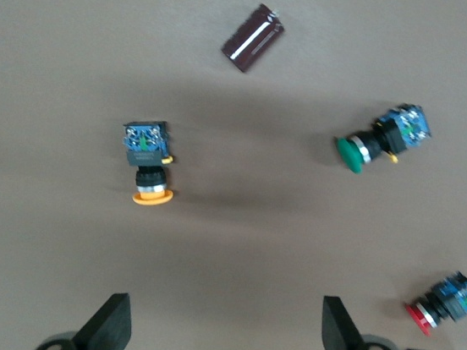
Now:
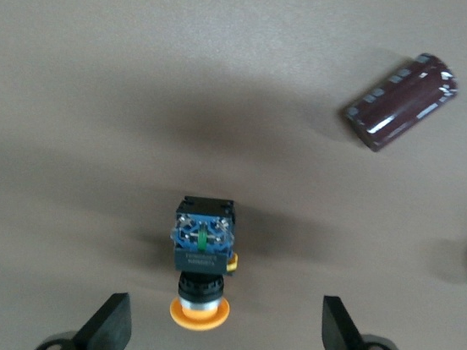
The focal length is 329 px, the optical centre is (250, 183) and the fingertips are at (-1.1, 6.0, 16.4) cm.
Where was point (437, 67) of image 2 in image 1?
[264, 11]
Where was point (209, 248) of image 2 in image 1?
[148, 148]
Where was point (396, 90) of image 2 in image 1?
[243, 29]
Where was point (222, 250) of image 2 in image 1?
[156, 149]
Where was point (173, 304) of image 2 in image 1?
[135, 194]
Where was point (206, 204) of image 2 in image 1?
[145, 122]
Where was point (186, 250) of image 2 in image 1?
[133, 151]
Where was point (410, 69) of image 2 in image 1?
[251, 15]
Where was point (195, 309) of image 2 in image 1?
[147, 192]
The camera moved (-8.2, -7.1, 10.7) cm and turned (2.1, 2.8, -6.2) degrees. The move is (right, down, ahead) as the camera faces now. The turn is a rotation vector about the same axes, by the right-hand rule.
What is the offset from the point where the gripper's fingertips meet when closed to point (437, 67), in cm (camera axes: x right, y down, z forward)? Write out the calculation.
In image 1: (264, 11)
Lens distortion: small
Without the rotation = (264, 11) rotated by (-2.1, -2.8, 6.2) degrees = (265, 28)
Parallax in x = 265 - 437 = -172 px
Pixels from centre = 265 - 250 = 15 px
Depth = (focal length × move right - pixels from centre × move ahead) / parallax = (329 × (-8.2) - 15 × 10.7) / (-172) = (-2697.8 - 160.5) / (-172) = -2858.3 / (-172) = 16.6 cm
Right of the camera ≈ 9.6 cm
Down from the camera ≈ -6.0 cm
From the fingertips = (right, down, depth) - fingertips = (9.6, -6.0, 16.6) - (-1.1, 6.0, 16.4) = (10.7, -12.0, 0.2) cm
Is that point where the fingertips would close? no
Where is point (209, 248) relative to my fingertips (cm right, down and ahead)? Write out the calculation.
In image 1: (148, 148)
Lens distortion: small
Without the rotation = (148, 148) rotated by (-2.1, -2.8, 6.2) degrees = (134, 148)
Parallax in y = 148 - 248 = -100 px
Pixels from centre = 148 - 183 = -35 px
Depth = (focal length × move down - pixels from centre × move ahead) / parallax = (329 × (-7.1) - (-35) × 10.7) / (-100) = (-2335.9 - (-374.5)) / (-100) = -1961.4 / (-100) = 19.6 cm
Right of the camera = (x - centre x) × depth / focal length = (209 - 250) × 19.6 / 329 = -2.4 cm
Down from the camera = (y - centre y) × depth / focal length = (248 - 183) × 19.6 / 329 = 3.9 cm
From the fingertips = (right, down, depth) - fingertips = (-2.4, 3.9, 19.6) - (-1.1, 6.0, 16.4) = (-1.3, -2.1, 3.2) cm
Is that point where the fingertips would close? no
